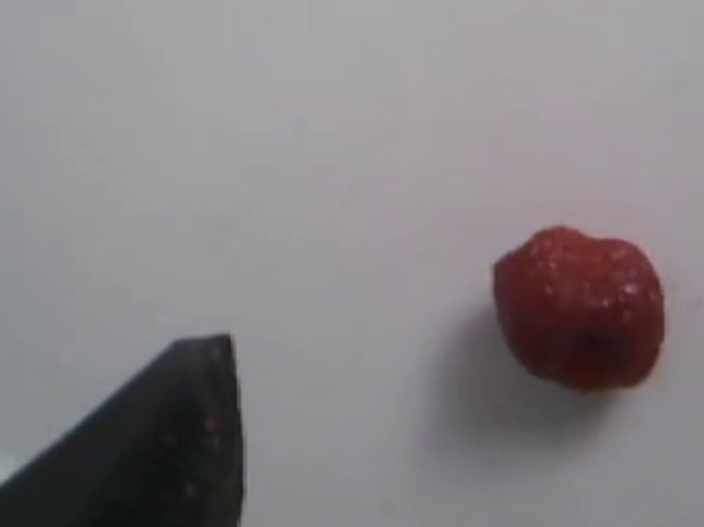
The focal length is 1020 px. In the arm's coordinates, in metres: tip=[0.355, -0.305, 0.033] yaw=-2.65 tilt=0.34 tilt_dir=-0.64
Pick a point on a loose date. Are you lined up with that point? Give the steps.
Loose date: at (580, 308)
Where the gripper would land: (509, 344)
Error right in the image: about 0.010 m
Error up in the image: about 0.006 m
Image right, in the arm's axes = (cos(yaw), sin(yaw)) = (cos(-2.65), sin(-2.65)) = (-0.882, -0.472)
Image up, in the arm's axes = (-sin(yaw), cos(yaw)) = (0.472, -0.882)
Move = error right * image right + error up * image up = 0.010 * (-0.882, -0.472) + 0.006 * (0.472, -0.882) = (-0.006, -0.010) m
Goal = tip + move = (0.355, -0.305) + (-0.006, -0.010) = (0.349, -0.315) m
Length of the move = sqrt((-0.006)^2 + (-0.010)^2) = 0.012 m
Lined up (within 0.02 m)? 0.012 < 0.02, so yes
